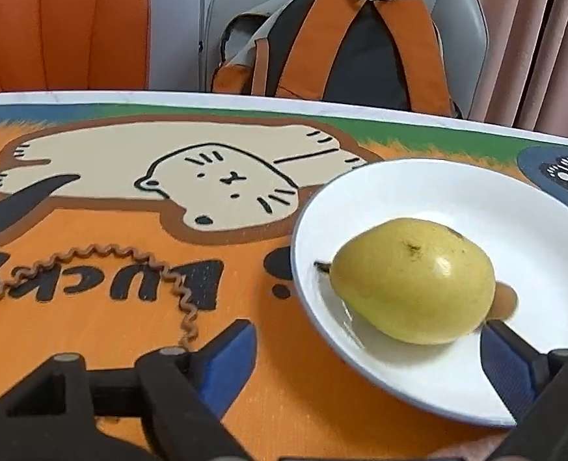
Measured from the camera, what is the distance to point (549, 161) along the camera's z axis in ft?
1.410

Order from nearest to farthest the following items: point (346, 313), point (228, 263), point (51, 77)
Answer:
point (346, 313) → point (228, 263) → point (51, 77)

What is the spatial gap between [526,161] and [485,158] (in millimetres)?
46

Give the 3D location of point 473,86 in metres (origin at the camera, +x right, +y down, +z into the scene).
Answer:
(0.305, -0.236, 0.722)

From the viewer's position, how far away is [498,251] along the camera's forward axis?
301 millimetres

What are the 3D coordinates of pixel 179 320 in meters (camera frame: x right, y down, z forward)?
(-0.058, 0.049, 0.260)

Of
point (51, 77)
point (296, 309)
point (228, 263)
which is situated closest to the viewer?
point (296, 309)

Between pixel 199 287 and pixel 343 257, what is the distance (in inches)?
3.75

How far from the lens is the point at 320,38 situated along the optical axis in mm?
680

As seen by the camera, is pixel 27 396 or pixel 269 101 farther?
pixel 269 101

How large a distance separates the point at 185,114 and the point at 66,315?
0.815 ft

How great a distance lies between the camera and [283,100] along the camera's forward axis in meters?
0.481

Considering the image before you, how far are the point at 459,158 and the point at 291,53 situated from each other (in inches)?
13.98

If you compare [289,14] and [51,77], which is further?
[51,77]

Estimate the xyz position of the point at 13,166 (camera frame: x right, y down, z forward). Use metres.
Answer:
(-0.234, -0.051, 0.365)

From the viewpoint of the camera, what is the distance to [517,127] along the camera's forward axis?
1625mm

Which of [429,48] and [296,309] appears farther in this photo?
[429,48]

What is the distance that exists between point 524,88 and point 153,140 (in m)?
1.541

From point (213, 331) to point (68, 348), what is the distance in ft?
0.269

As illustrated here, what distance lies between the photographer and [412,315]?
0.210 m

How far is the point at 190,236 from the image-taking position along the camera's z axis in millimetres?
313

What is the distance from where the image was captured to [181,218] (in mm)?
328

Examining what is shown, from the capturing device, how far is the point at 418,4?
687mm
